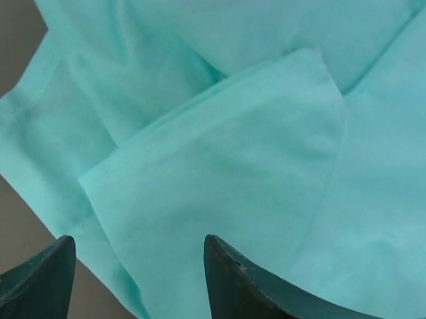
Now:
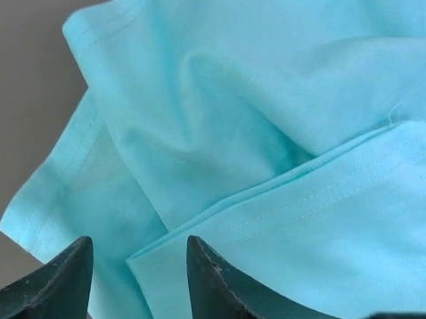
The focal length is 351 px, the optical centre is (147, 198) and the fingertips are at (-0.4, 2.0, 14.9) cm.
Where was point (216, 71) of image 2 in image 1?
[145, 6]
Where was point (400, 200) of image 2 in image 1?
[296, 110]
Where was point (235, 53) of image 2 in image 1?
out of view
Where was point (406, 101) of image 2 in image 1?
[304, 32]
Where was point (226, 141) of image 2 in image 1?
[159, 65]
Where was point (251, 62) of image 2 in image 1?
out of view
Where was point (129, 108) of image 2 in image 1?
[78, 37]
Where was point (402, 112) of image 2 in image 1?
[299, 41]
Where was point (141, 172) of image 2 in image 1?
[92, 93]
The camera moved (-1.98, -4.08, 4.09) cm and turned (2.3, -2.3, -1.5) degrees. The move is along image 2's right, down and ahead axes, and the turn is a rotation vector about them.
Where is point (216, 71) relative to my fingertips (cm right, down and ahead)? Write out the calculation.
In image 1: (145, 6)
Lens distortion: small
Corrected for the turn = (145, 6) rotated by (-2.3, 2.3, 1.5) degrees = (164, 24)
Disparity in x = 164 - 216 = -52 px
Pixels from centre = 164 - 147 = 17 px
Depth = (focal length × move right - pixels from centre × move ahead) / disparity = (351 × (-1.98) - 17 × 4.09) / (-52) = (-694.98 - 69.53) / (-52) = -764.51 / (-52) = 14.7 cm
Right of the camera = (x - centre x) × depth / focal length = (216 - 147) × 14.7 / 351 = 2.9 cm
Down from the camera = (y - centre y) × depth / focal length = (71 - 198) × 14.7 / 351 = -5.3 cm
From the fingertips = (right, down, depth) - fingertips = (2.9, -5.3, 14.7) - (-0.4, 2.0, 14.9) = (3.3, -7.3, -0.2) cm
Between the fingers? no
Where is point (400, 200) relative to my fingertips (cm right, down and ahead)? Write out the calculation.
In image 1: (296, 110)
Lens distortion: small
Corrected for the turn = (296, 110) rotated by (-2.3, 2.3, 1.5) degrees = (314, 128)
Disparity in x = 314 - 400 = -86 px
Pixels from centre = 314 - 147 = 167 px
Depth = (focal length × move right - pixels from centre × move ahead) / disparity = (351 × (-1.98) - 167 × 4.09) / (-86) = (-694.98 - 683.03) / (-86) = -1378.01 / (-86) = 16.0 cm
Right of the camera ≈ 11.7 cm
Down from the camera ≈ 0.1 cm
From the fingertips = (right, down, depth) - fingertips = (11.7, 0.1, 16.0) - (-0.4, 2.0, 14.9) = (12.1, -1.9, 1.1) cm
Between the fingers? no
